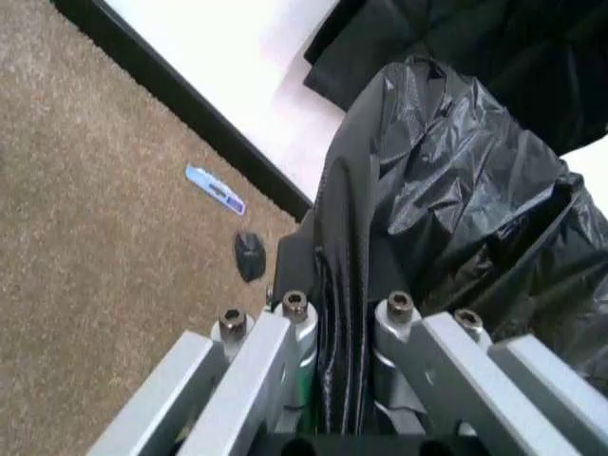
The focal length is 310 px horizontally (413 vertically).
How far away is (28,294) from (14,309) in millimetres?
14

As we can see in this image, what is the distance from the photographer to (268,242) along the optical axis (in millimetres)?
548

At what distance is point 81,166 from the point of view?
35.5cm

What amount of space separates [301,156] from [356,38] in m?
0.199

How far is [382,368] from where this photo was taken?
88mm

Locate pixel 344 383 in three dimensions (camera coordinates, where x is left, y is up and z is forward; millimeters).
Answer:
(-13, -34, 91)

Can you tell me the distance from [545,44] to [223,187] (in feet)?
1.464

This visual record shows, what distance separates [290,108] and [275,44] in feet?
0.263

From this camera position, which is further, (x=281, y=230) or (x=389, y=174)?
(x=281, y=230)

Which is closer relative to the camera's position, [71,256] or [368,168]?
[368,168]

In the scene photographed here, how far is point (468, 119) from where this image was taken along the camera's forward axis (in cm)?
14.3

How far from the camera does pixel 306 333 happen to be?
86 millimetres

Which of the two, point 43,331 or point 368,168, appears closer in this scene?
point 368,168

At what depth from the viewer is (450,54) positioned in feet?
1.202

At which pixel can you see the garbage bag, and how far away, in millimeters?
(446, 189), 138 millimeters

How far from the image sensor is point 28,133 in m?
0.326

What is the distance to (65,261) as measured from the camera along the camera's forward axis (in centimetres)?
32.1

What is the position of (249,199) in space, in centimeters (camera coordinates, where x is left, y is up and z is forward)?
(9.1, 4.0, 53.7)
